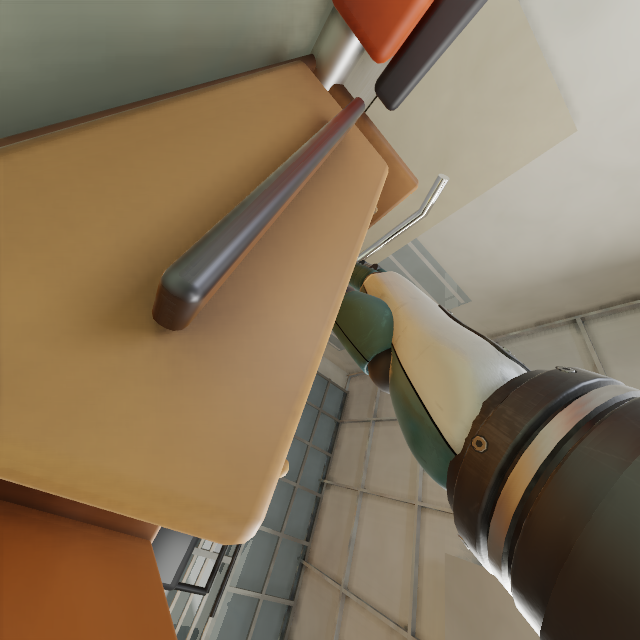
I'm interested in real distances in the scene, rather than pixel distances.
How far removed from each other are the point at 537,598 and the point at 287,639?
356.2 centimetres

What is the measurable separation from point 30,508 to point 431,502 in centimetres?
252.5

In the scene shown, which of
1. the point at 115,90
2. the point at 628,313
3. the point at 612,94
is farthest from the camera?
the point at 628,313

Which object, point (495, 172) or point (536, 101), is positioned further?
point (495, 172)

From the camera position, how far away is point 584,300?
1.836m

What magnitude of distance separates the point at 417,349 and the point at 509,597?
214.9 cm

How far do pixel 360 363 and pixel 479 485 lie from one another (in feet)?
0.184

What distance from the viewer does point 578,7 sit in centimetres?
96.5

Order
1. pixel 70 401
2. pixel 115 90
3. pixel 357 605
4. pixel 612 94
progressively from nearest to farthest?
1. pixel 70 401
2. pixel 115 90
3. pixel 612 94
4. pixel 357 605

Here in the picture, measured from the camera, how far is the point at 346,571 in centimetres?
210.2

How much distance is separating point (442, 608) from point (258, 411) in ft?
8.251

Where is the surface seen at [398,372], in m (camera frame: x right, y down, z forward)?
(0.027, 0.018, 0.084)

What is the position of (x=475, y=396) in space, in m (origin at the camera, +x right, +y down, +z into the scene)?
(0.042, 0.021, 0.066)

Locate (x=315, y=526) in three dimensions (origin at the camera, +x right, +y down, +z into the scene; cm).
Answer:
(-4.9, 225.9, 265.2)

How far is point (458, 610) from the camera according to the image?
1.410m

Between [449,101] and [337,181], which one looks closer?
[337,181]

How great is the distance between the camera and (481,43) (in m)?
1.047

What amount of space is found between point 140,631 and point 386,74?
224 millimetres

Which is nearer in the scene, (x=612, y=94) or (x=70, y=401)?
(x=70, y=401)

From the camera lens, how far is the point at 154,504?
28mm

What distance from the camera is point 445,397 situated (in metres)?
0.070

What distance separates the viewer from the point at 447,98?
3.940 ft

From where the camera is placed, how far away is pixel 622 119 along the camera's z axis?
1140 millimetres
